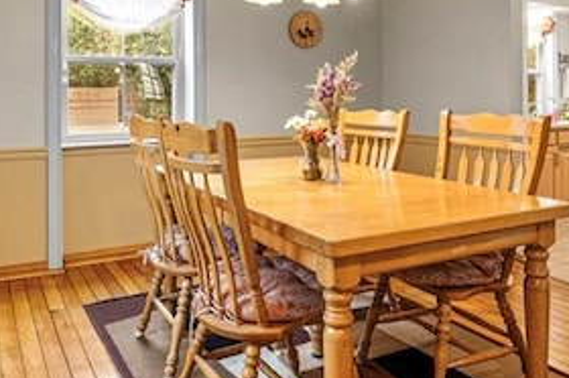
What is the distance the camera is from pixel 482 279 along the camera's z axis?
210 centimetres

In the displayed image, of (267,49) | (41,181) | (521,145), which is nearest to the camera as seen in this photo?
(521,145)

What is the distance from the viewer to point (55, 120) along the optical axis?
3.51 metres

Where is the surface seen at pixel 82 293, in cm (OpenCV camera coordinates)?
(-117, 57, 328)

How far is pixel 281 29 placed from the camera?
13.9ft

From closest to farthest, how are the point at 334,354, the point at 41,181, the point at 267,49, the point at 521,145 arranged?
the point at 334,354, the point at 521,145, the point at 41,181, the point at 267,49

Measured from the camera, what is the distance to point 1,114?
337 cm

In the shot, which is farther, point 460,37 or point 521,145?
point 460,37

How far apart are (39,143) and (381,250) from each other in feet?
8.89

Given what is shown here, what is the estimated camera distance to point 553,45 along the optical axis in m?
5.93

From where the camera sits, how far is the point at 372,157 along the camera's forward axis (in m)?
2.94

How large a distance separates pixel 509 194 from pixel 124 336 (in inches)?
72.5

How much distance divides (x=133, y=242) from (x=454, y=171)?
88.9 inches

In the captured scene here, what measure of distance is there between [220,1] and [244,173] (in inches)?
73.6

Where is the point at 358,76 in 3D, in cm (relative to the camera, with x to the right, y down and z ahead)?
(66, -102, 474)

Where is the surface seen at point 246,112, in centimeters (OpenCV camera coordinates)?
(-30, -62, 421)

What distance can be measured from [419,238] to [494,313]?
1.59 metres

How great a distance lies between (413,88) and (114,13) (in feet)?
8.08

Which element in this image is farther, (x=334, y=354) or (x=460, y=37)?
(x=460, y=37)

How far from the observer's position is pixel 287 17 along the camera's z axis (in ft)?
13.9

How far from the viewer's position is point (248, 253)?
5.31 feet

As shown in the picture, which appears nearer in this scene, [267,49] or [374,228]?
[374,228]

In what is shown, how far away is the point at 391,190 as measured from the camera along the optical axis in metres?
2.18
